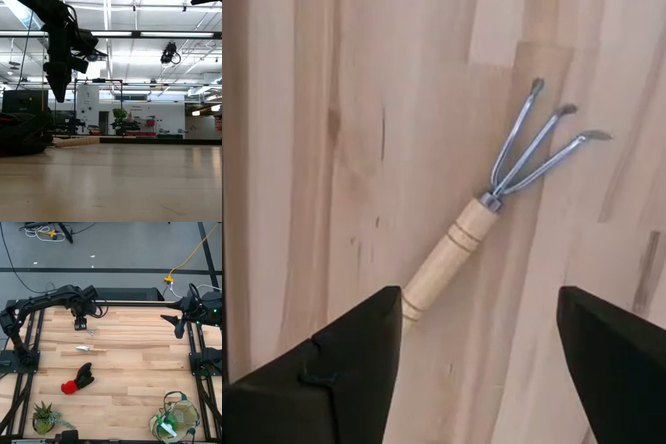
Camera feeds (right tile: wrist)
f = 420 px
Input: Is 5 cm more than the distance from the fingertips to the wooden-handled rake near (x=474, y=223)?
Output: no
